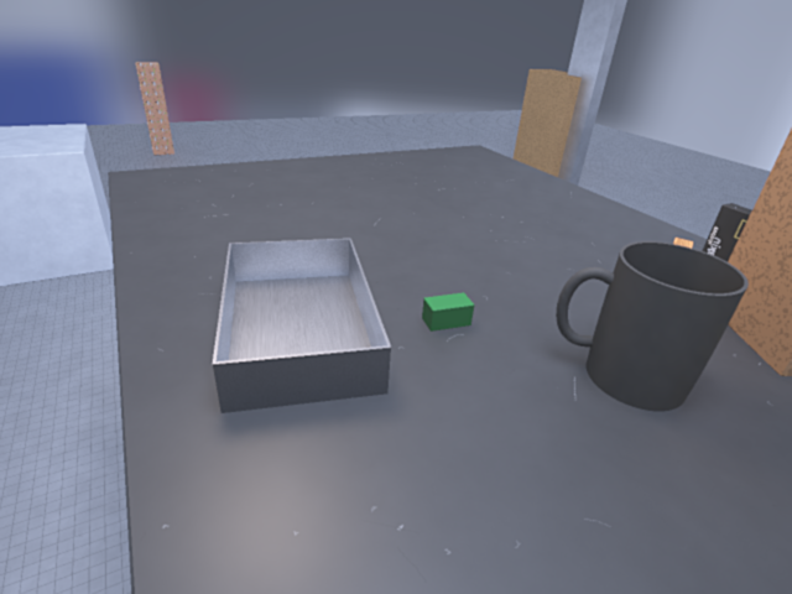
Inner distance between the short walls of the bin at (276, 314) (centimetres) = 19.5
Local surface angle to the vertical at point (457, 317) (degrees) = 0
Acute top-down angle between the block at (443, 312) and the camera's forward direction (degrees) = 69
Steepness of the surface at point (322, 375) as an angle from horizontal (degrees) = 90
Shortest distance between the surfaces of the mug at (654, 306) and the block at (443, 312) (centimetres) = 7.9
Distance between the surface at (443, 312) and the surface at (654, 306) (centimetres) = 17.9
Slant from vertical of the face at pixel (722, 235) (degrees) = 0
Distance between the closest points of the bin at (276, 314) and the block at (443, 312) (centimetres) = 5.8
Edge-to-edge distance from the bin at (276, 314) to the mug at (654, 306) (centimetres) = 15.1
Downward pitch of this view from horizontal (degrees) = 31
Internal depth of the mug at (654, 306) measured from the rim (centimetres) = 10.9
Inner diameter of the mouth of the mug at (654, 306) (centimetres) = 8.4
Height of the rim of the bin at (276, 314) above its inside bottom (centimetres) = 4.5
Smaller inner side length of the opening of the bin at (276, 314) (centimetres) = 12.3
